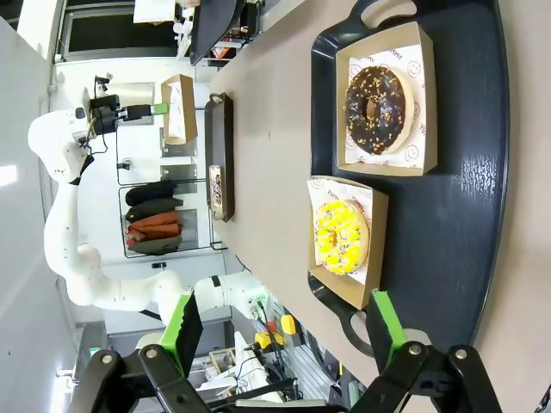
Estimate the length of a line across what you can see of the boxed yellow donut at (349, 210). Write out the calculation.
Real span ≈ 15.1 cm
Edges: (347, 180), (347, 301)
Span in the image = 301 - 180 = 121 px
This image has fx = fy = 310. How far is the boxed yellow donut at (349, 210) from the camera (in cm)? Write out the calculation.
Depth = focal length * real span / span in the image = 310 * 15.1 / 121 = 38.7 cm
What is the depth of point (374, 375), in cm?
38.6
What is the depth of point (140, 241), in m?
3.906
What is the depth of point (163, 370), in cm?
8.1
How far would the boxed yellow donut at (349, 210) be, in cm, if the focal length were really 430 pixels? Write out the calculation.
Depth = focal length * real span / span in the image = 430 * 15.1 / 121 = 53.7 cm
